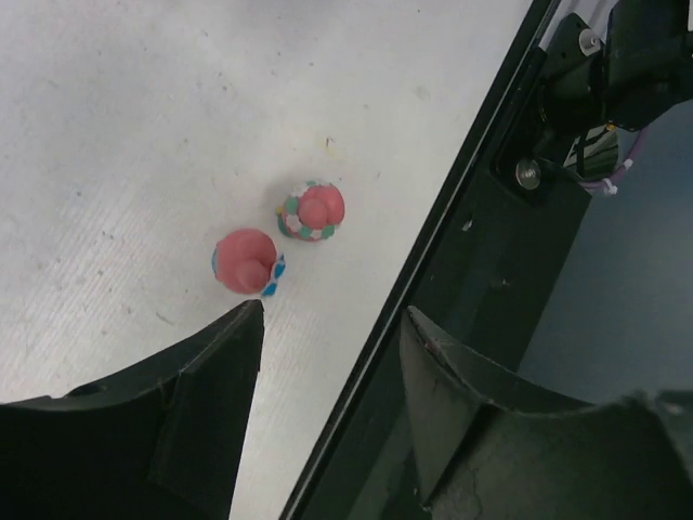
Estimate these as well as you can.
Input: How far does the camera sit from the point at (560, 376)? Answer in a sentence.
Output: The camera is 0.427 meters from the point at (560, 376).
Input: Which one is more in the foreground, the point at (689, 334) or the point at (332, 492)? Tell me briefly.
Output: the point at (332, 492)
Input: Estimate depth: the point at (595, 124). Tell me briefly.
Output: 0.361 meters.
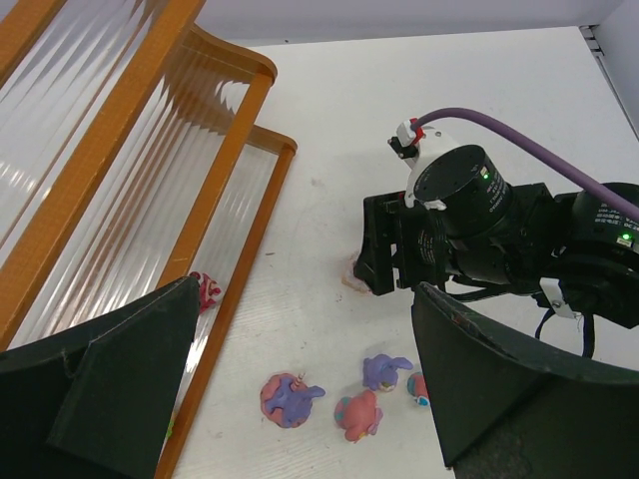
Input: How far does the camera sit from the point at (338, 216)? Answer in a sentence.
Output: The camera is 0.575 meters from the point at (338, 216).
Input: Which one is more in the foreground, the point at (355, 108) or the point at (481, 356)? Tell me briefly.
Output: the point at (481, 356)
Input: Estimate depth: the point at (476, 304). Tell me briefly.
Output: 0.565 meters.
